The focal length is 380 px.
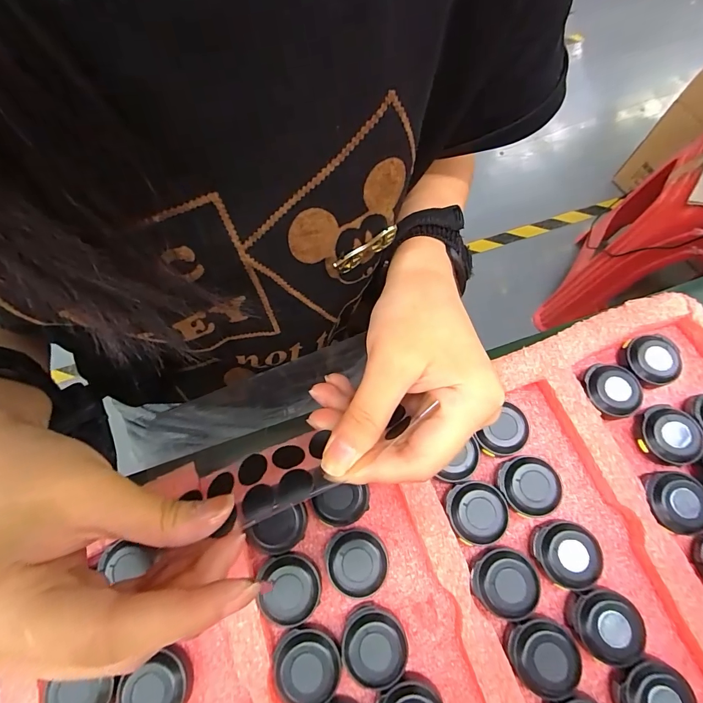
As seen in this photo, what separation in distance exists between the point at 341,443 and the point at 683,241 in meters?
0.864

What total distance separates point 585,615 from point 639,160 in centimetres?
148.0

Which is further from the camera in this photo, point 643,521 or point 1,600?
point 643,521

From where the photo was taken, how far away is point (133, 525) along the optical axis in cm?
13.3

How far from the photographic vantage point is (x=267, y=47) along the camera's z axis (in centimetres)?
11.5

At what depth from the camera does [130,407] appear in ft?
0.890

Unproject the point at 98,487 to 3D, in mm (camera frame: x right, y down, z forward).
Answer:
(-88, 47, 133)

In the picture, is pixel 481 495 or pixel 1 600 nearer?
pixel 1 600

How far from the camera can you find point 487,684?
0.165 metres

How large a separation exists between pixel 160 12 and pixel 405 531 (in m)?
0.216

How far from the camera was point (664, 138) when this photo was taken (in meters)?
1.107

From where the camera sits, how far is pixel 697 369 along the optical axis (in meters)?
0.222

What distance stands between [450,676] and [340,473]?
0.114 meters

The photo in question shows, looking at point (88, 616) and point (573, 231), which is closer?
point (88, 616)

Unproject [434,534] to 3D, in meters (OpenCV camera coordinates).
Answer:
(0.040, 0.089, 0.185)

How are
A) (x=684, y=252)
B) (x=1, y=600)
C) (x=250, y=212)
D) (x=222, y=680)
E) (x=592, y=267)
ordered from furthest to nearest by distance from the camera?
(x=592, y=267), (x=684, y=252), (x=222, y=680), (x=250, y=212), (x=1, y=600)

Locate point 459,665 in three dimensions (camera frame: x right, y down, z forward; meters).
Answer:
(0.049, 0.144, 0.175)

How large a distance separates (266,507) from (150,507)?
0.041 metres

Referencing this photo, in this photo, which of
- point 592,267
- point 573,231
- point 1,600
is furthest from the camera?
point 573,231

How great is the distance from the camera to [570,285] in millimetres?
955

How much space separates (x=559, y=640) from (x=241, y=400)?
22.9 centimetres

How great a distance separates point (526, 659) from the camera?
167mm

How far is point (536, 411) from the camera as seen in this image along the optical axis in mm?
214
